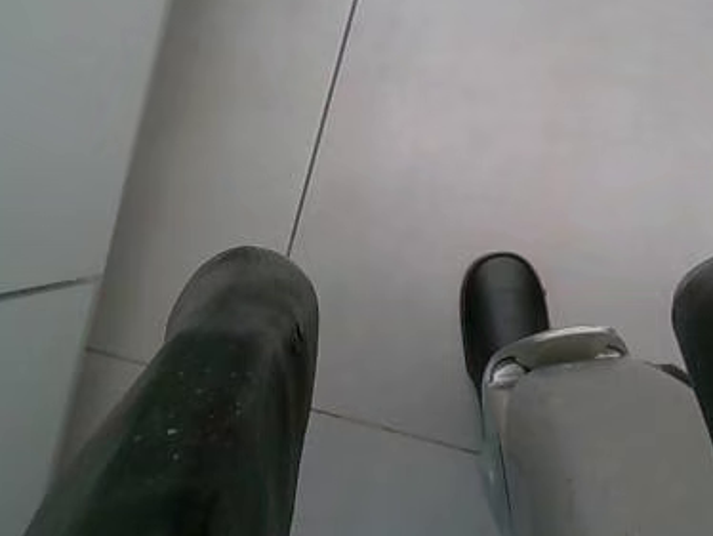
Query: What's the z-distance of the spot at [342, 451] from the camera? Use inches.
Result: Roughly 26.0 in
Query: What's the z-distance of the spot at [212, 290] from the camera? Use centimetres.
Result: Roughly 8.9 cm
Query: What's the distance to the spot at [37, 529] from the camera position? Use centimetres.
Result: Roughly 6.2 cm
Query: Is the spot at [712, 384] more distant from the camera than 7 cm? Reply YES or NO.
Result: YES
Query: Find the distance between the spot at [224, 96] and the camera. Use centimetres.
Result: Roughly 64.7 cm
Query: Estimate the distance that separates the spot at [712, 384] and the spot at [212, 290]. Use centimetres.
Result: Roughly 6.1 cm
